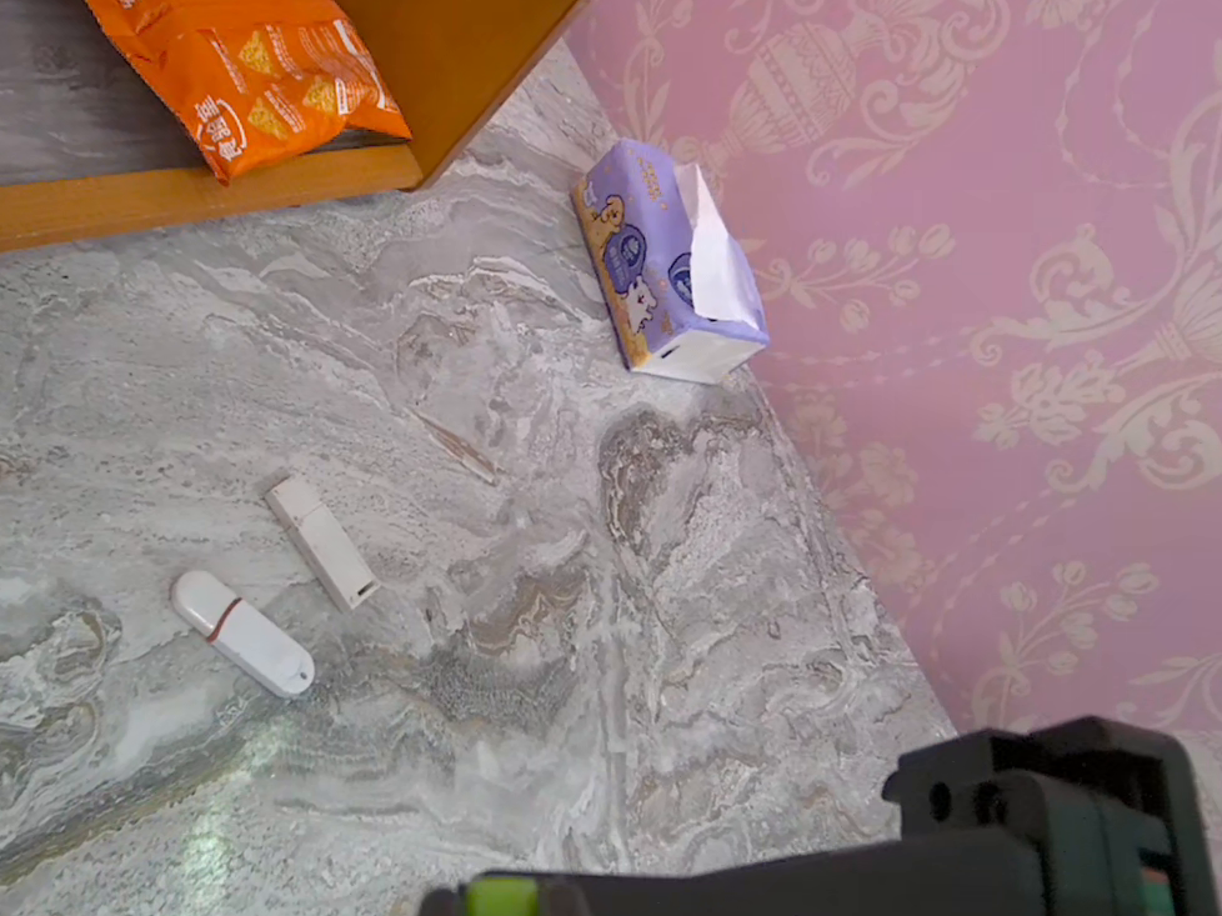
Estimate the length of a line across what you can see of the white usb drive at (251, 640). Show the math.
True span: about 5.9 cm
Endpoints: (176, 580), (308, 686)
Span in the image = sqrt((308 - 176)^2 + (686 - 580)^2) = 169 px
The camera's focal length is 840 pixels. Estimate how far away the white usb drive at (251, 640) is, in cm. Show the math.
Distance from the camera = focal length * true span / span in the image = 840 * 5.9 / 169 = 29.3 cm
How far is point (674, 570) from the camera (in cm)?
48.9
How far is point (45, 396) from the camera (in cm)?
29.9
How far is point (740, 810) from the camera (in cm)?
44.3
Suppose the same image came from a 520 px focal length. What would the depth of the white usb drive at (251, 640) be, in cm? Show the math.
Distance from the camera = focal length * true span / span in the image = 520 * 5.9 / 169 = 18.2 cm
